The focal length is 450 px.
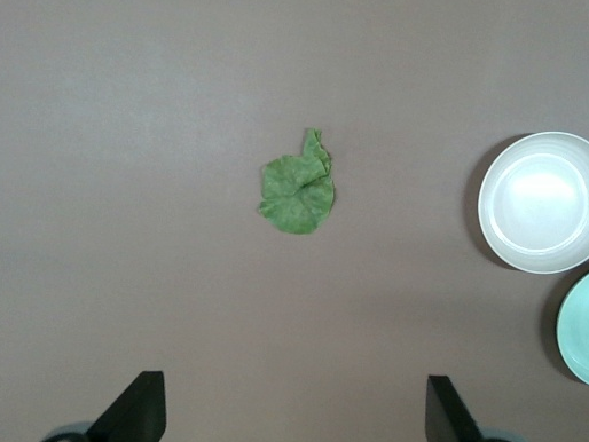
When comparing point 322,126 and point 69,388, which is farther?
point 69,388

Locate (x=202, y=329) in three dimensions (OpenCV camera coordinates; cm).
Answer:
(-13.4, 15.9, 65.6)

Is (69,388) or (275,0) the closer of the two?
(275,0)

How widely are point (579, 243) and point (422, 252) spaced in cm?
22.3

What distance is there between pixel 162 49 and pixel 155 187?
0.186m

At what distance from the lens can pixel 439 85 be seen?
0.603m

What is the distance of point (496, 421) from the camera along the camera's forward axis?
2.135ft

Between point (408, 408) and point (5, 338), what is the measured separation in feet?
1.984

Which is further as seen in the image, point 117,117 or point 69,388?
point 69,388

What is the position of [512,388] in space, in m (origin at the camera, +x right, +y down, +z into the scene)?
(0.331, 0.255, 0.644)

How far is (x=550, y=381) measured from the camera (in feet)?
2.102

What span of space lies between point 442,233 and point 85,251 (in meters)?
0.512

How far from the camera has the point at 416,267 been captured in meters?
0.632

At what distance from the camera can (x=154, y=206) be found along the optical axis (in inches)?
25.20

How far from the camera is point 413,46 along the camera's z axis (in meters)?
0.599

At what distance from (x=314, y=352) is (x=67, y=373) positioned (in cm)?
36.8

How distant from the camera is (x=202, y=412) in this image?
669 mm

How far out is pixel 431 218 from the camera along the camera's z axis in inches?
24.55

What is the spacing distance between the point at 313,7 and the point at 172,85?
0.716ft

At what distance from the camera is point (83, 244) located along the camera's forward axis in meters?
0.650

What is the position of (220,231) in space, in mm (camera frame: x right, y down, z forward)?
(-104, 16, 640)
